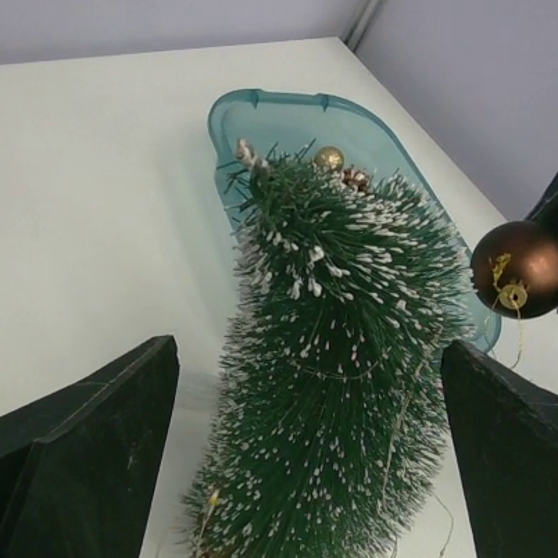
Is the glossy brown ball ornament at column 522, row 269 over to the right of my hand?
Yes.
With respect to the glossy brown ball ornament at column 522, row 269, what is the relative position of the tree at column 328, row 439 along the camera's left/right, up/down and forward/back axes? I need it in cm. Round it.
Left by 9 cm; down by 6 cm; back by 6 cm.
